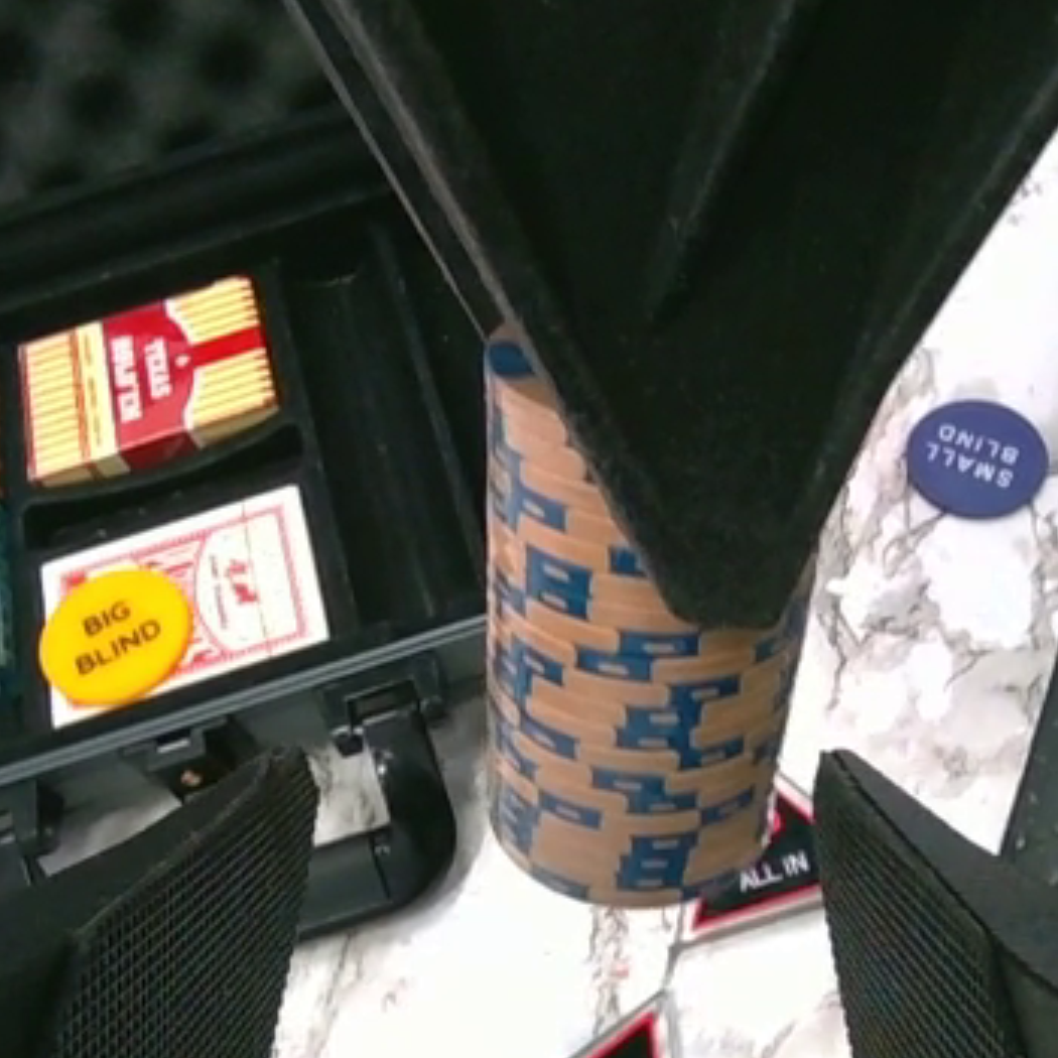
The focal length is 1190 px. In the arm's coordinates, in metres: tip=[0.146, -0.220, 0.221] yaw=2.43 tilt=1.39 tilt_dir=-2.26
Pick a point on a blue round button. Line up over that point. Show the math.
Blue round button: pixel (977, 454)
Where the gripper would land: (560, 778)
Error right in the picture ≈ 0.112 m
Error up in the picture ≈ 0.197 m
Picture right, in the arm's axes = (cos(yaw), sin(yaw)) = (cos(2.43), sin(2.43)) = (-0.757, 0.653)
Picture up, in the arm's axes = (-sin(yaw), cos(yaw)) = (-0.653, -0.757)
Move = error right × picture right + error up × picture up = 0.112 × (-0.757, 0.653) + 0.197 × (-0.653, -0.757) = (-0.213, -0.076) m
New position = tip + move = (0.146, -0.220) + (-0.213, -0.076) = (-0.067, -0.296) m
Distance to move = √((-0.213)² + (-0.076)²) = 0.226 m
Lined up already (within 0.02 m)? 0.226 ≥ 0.02, so no
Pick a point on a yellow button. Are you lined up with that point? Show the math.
Yellow button: pixel (116, 630)
Where the gripper would land: (560, 778)
Error right in the picture ≈ -0.173 m
Error up in the picture ≈ 0.130 m
Picture right, in the arm's axes = (cos(yaw), sin(yaw)) = (cos(2.43), sin(2.43)) = (-0.757, 0.653)
Picture up, in the arm's axes = (-sin(yaw), cos(yaw)) = (-0.653, -0.757)
Move = error right × picture right + error up × picture up = -0.173 × (-0.757, 0.653) + 0.130 × (-0.653, -0.757) = (0.046, -0.211) m
New position = tip + move = (0.146, -0.220) + (0.046, -0.211) = (0.192, -0.431) m
Distance to move = √(0.046² + (-0.211)²) = 0.216 m
Lined up (within 0.02 m)? 0.216 ≥ 0.02, so no
